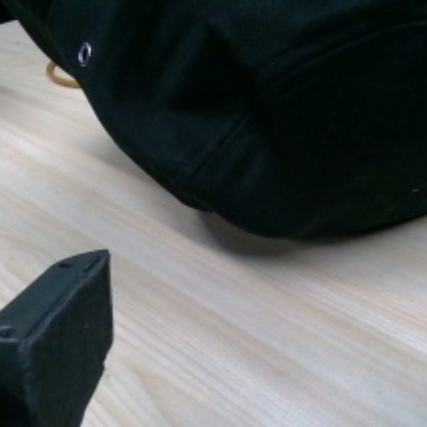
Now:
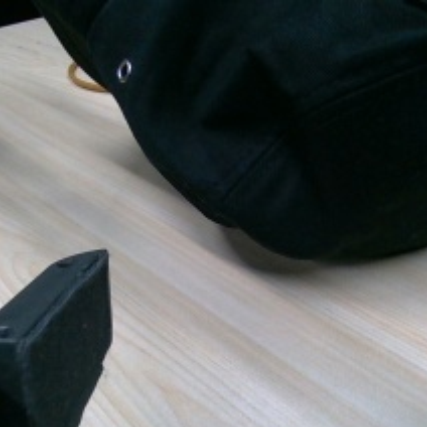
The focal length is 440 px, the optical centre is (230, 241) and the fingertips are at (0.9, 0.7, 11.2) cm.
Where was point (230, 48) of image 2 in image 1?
[190, 25]
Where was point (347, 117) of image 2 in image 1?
[309, 87]
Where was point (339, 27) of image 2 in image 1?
out of view
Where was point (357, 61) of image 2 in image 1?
[312, 27]
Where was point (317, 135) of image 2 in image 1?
[280, 108]
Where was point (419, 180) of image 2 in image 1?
[389, 151]
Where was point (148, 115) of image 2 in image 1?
[111, 98]
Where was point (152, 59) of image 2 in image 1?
[111, 39]
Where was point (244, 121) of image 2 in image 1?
[208, 99]
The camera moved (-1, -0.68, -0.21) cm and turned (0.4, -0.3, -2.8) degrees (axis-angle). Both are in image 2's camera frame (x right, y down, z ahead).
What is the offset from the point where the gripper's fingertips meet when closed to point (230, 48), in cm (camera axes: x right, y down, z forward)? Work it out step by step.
Match in image 1: (190, 25)
Lens distortion: small
Without the rotation = (190, 25) rotated by (-0.4, 0.3, 2.8) degrees = (203, 27)
Parallax in x = 203 - 230 = -27 px
Pixels from centre = 203 - 230 = -27 px
Depth = (focal length * move right - pixels from centre * move ahead) / parallax = (440 * (-1) - (-27) * (-0.21)) / (-27) = (-440 - 5.67) / (-27) = -445.67 / (-27) = 16.5 cm
Right of the camera = (x - centre x) * depth / focal length = (230 - 230) * 16.5 / 440 = 0.0 cm
Down from the camera = (y - centre y) * depth / focal length = (48 - 241) * 16.5 / 440 = -7.2 cm
Offset = (right, down, depth) - fingertips = (0.0, -7.2, 16.5) - (0.9, 0.7, 11.2) = (-0.9, -7.9, 5.3) cm
Would the fingertips close on that exact spot? no
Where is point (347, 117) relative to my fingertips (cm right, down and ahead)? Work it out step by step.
Match in image 1: (309, 87)
Lens distortion: small
Without the rotation = (309, 87) rotated by (-0.4, 0.3, 2.8) degrees = (319, 94)
Parallax in x = 319 - 347 = -28 px
Pixels from centre = 319 - 230 = 89 px
Depth = (focal length * move right - pixels from centre * move ahead) / parallax = (440 * (-1) - 89 * (-0.21)) / (-28) = (-440 - (-18.69)) / (-28) = -421.31 / (-28) = 15.0 cm
Right of the camera = (x - centre x) * depth / focal length = (347 - 230) * 15.0 / 440 = 4.0 cm
Down from the camera = (y - centre y) * depth / focal length = (117 - 241) * 15.0 / 440 = -4.2 cm
Offset = (right, down, depth) - fingertips = (4.0, -4.2, 15.0) - (0.9, 0.7, 11.2) = (3.1, -4.9, 3.8) cm
Would the fingertips close on that exact spot? no
